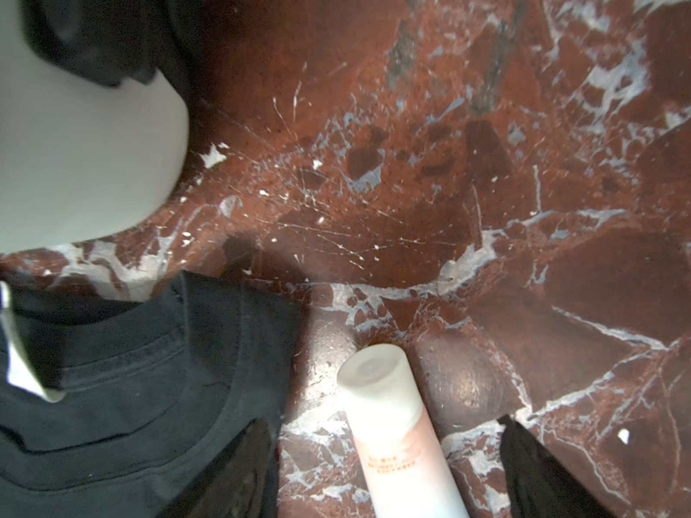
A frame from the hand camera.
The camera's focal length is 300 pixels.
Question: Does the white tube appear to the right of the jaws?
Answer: yes

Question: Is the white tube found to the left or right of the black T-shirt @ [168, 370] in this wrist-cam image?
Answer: right

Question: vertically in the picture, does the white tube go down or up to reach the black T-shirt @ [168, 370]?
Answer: up

